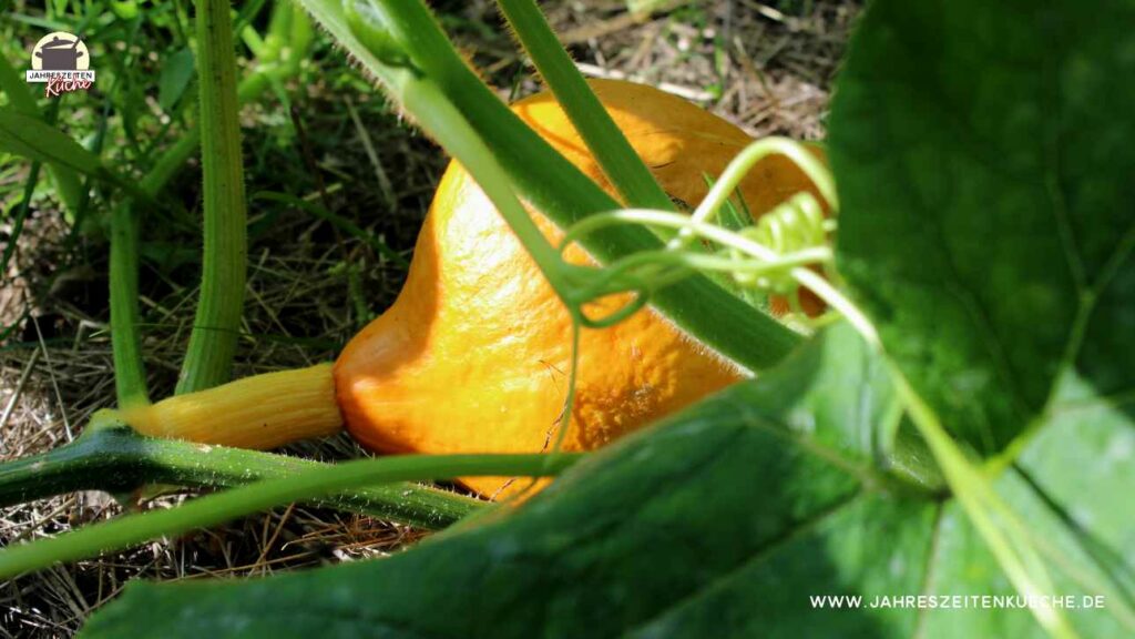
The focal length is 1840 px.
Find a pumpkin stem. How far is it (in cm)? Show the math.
Location: (248, 412)
Edges: (129, 423), (335, 401)
Size in the image = √((335 − 129)² + (423 − 401)²) = 207 px
Physical size ≈ 7.6 cm
Distance from the camera = focal length × physical size ÷ size in the image = 1840 × 7.6 ÷ 207 = 67.6 cm
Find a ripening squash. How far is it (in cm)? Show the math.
Location: (501, 325)
Edges: (149, 434), (790, 166)
Size in the image = √((790 − 149)² + (434 − 166)²) = 695 px
Physical size ≈ 24.9 cm
Distance from the camera = focal length × physical size ÷ size in the image = 1840 × 24.9 ÷ 695 = 65.9 cm
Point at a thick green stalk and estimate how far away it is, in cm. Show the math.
Location: (126, 307)
Edges: (122, 202), (129, 407)
Size in the image = √((129 − 122)² + (407 − 202)²) = 205 px
Physical size ≈ 7.9 cm
Distance from the camera = focal length × physical size ÷ size in the image = 1840 × 7.9 ÷ 205 = 70.9 cm
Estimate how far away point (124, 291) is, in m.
0.713
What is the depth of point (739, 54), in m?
0.894
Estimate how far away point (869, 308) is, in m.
0.459
